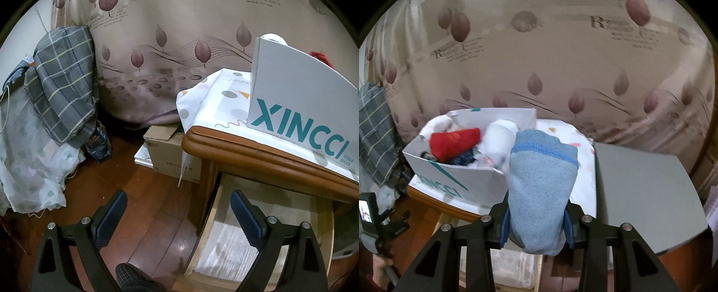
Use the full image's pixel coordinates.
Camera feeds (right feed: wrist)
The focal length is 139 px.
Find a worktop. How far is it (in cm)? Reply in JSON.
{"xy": [453, 205], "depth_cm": 24.9}
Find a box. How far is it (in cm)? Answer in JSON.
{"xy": [466, 177], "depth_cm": 19.6}
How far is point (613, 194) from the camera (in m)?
0.302
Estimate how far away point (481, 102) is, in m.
0.514
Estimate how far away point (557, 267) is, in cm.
48.7
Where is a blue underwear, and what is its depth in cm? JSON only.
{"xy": [542, 191], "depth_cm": 8.7}
